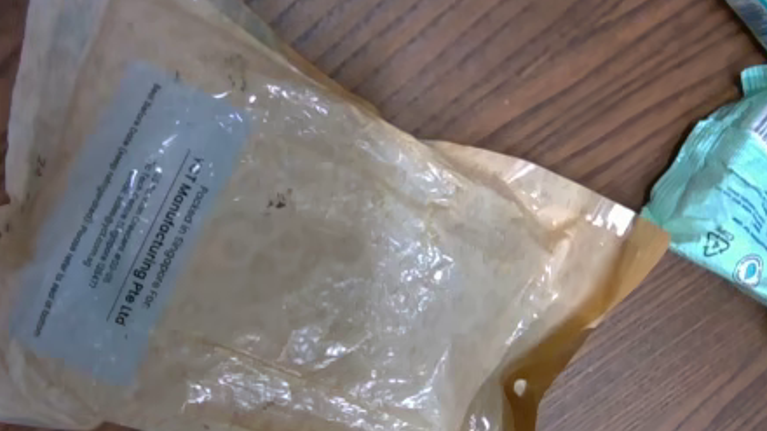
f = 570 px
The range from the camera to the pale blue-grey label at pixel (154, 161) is 14 cm.
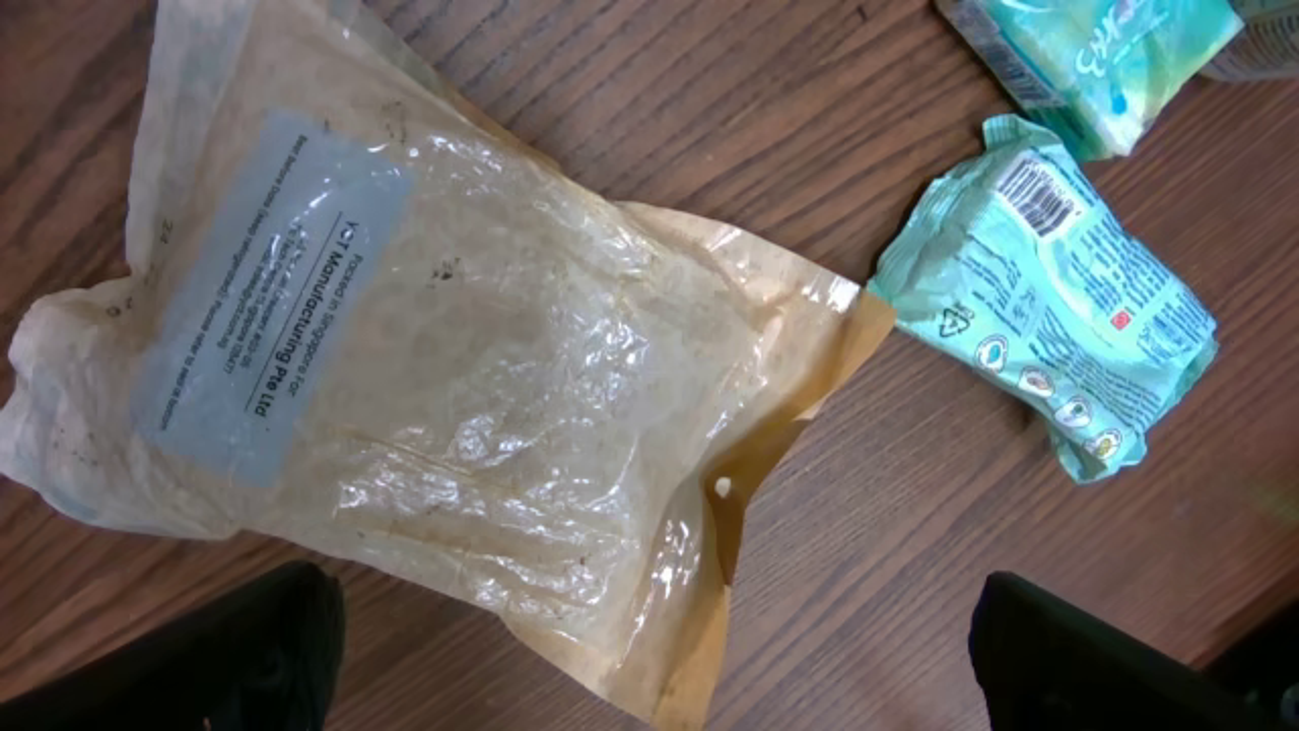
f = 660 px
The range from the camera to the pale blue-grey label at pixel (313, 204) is 14 cm.
